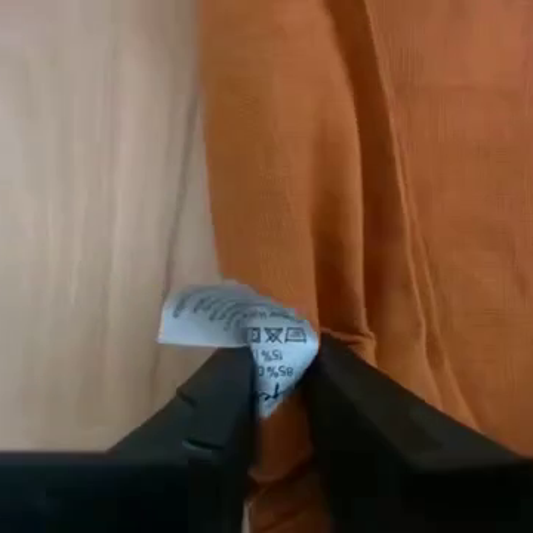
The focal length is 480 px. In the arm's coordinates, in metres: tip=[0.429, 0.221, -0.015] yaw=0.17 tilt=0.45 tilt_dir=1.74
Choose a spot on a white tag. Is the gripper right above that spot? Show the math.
White tag: at (271, 376)
Going straight down, the gripper lands at: (283, 349)
Offset right in the picture ≈ -0.005 m
Offset up in the picture ≈ -0.003 m
Picture right, in the arm's axes = (cos(yaw), sin(yaw)) = (cos(0.17), sin(0.17)) = (0.986, 0.169)
Picture up, in the arm's axes = (-sin(yaw), cos(yaw)) = (-0.169, 0.986)
Move = offset right × picture right + offset up × picture up = -0.005 × (0.986, 0.169) + (-0.003) × (-0.169, 0.986) = (-0.004, -0.004) m
Goal = tip + move = (0.429, 0.221) + (-0.004, -0.004) = (0.425, 0.217) m
Length of the move = √((-0.004)² + (-0.004)²) = 0.006 m
Lined up (within 0.02 m)? 0.006 < 0.02, so yes
